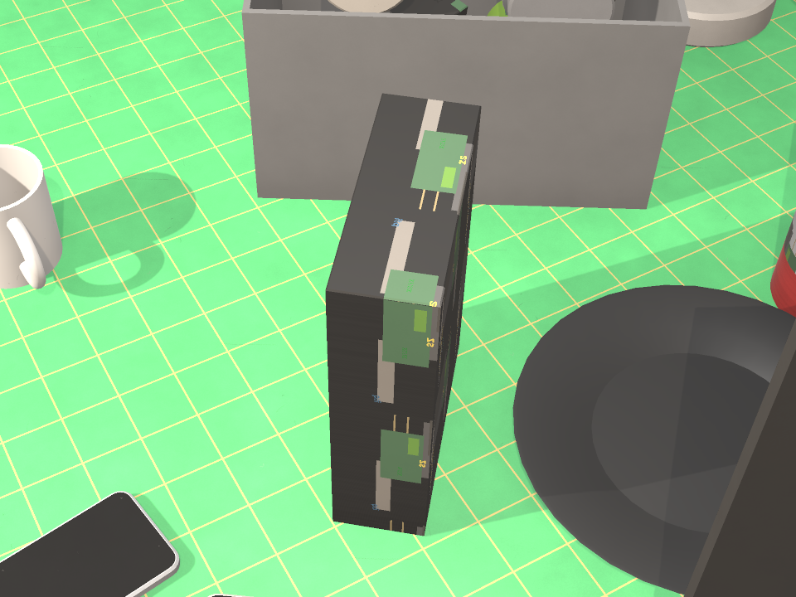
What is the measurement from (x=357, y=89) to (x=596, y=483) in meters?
0.32

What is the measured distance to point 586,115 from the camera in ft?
2.89

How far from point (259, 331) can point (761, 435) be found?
452 mm

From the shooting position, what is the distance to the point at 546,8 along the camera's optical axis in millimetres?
885

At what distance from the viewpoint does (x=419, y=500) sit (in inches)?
28.48

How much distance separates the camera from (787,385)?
452 millimetres

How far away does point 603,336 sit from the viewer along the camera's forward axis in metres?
0.85

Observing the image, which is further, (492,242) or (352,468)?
(492,242)

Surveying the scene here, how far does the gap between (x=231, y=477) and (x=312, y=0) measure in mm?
453

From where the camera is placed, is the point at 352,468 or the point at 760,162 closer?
the point at 352,468

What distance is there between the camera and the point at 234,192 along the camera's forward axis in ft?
3.12

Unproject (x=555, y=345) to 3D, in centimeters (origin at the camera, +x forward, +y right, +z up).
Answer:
(83.7, 10.7, -3.2)

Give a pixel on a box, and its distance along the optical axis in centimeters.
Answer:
(399, 310), 60.1 centimeters

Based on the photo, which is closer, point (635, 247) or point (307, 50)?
point (307, 50)

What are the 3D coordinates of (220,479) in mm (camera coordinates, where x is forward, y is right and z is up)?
(777, -112, -114)

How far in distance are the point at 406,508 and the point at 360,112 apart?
0.988ft

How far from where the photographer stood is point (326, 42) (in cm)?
83.8

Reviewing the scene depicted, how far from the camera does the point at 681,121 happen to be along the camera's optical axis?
1.02 m
